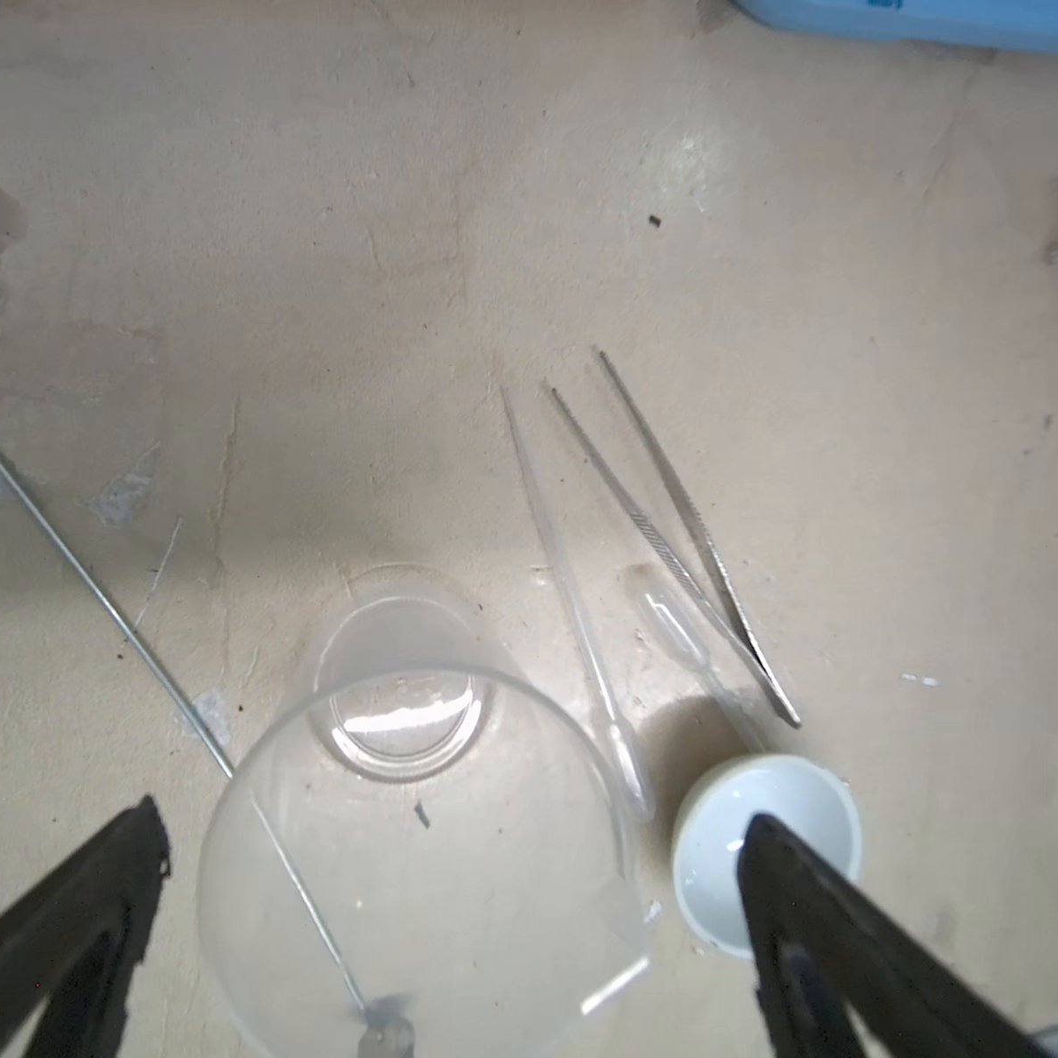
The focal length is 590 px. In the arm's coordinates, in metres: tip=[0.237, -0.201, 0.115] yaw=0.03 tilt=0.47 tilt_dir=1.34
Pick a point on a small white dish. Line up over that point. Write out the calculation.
Small white dish: at (775, 784)
Spot straight below the gripper: (405, 672)
Offset right in the image ≈ 0.121 m
Offset up in the image ≈ -0.036 m
Image right, in the arm's axes = (cos(yaw), sin(yaw)) = (cos(0.03), sin(0.03)) = (1.000, 0.030)
Image up, in the arm's axes = (-sin(yaw), cos(yaw)) = (-0.030, 1.000)
Move = offset right · image right + offset up · image up = 0.121 · (1.000, 0.030) + (-0.036) · (-0.030, 1.000) = (0.122, -0.032) m
New position = tip + move = (0.237, -0.201) + (0.122, -0.032) = (0.359, -0.233) m
Length of the move = √(0.122² + (-0.032)²) = 0.126 m
Lined up already (within 0.02 m)? 0.126 ≥ 0.02, so no
